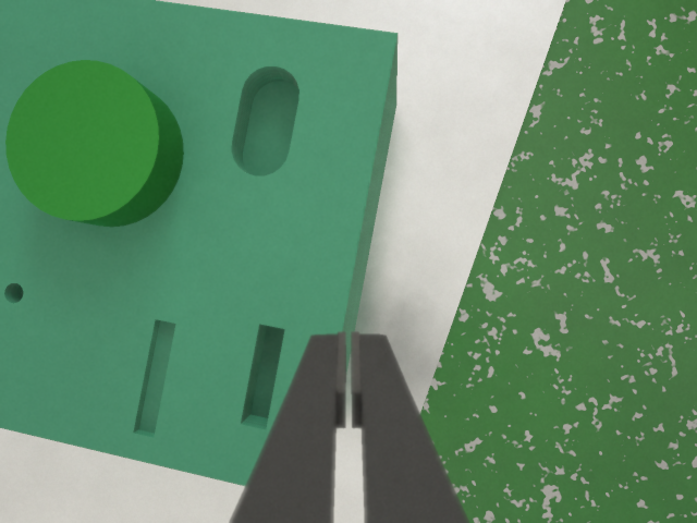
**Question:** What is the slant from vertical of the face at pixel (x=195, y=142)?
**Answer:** 90 deg

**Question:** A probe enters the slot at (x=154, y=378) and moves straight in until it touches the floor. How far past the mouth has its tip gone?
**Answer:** 0.4 cm

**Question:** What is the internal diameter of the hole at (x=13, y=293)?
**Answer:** 0.7 cm

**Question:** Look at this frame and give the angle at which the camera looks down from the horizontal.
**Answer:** 84 deg

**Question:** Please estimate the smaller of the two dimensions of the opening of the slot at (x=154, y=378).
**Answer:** 0.7 cm

